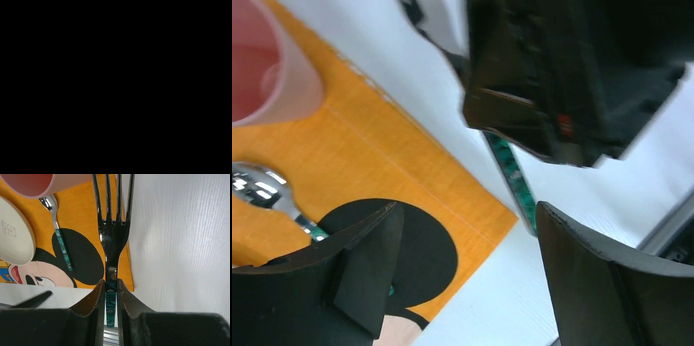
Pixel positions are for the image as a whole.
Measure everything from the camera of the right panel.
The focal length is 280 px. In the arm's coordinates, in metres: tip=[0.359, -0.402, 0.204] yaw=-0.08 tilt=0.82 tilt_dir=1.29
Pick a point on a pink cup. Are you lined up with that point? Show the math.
Pink cup: pixel (261, 65)
Where the gripper would land if lowered vertically: (438, 179)
Error right in the picture ~ -0.165 m
Error up in the picture ~ 0.111 m
Picture right, in the arm's axes = (cos(yaw), sin(yaw)) = (cos(-0.08), sin(-0.08)) = (0.997, -0.080)
Picture up, in the arm's axes = (-sin(yaw), cos(yaw)) = (0.080, 0.997)
Move = error right * picture right + error up * picture up = -0.165 * (0.997, -0.080) + 0.111 * (0.080, 0.997) = (-0.156, 0.124) m
Target = tip + move = (0.359, -0.402) + (-0.156, 0.124) = (0.203, -0.278) m
Length of the move = sqrt((-0.156)**2 + 0.124**2) = 0.199 m
Lined up (within 0.02 m)? 0.199 >= 0.02, so no
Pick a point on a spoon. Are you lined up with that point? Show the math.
Spoon: pixel (261, 191)
Where the gripper would land if lowered vertically: (438, 179)
Error right in the picture ~ -0.176 m
Error up in the picture ~ -0.007 m
Picture right, in the arm's axes = (cos(yaw), sin(yaw)) = (cos(-0.08), sin(-0.08)) = (0.997, -0.080)
Picture up, in the arm's axes = (-sin(yaw), cos(yaw)) = (0.080, 0.997)
Move = error right * picture right + error up * picture up = -0.176 * (0.997, -0.080) + (-0.007) * (0.080, 0.997) = (-0.176, 0.007) m
Target = tip + move = (0.359, -0.402) + (-0.176, 0.007) = (0.183, -0.395) m
Length of the move = sqrt((-0.176)**2 + 0.007**2) = 0.176 m
Lined up (within 0.02 m)? 0.176 >= 0.02, so no
